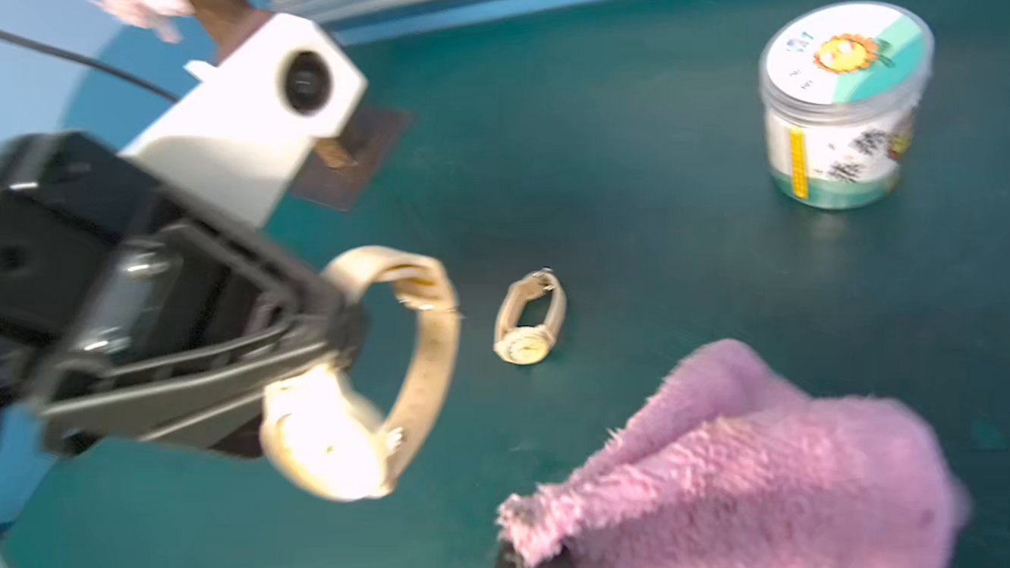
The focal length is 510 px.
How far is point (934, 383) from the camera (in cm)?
27.4
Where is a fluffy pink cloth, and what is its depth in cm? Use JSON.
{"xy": [731, 493], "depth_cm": 10.0}
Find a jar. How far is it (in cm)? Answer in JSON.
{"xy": [848, 60], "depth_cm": 29.7}
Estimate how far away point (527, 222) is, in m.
0.467
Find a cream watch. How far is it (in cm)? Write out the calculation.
Position in the image: (524, 345)
Opposite edges: (516, 363), (545, 268)
Size in the image = √((545 - 516)² + (363 - 268)²) = 99 px
Actual size ≈ 7.5 cm
Depth = focal length · actual size / size in the image = 510 · 7.5 / 99 = 38.6 cm
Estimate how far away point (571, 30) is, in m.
0.601
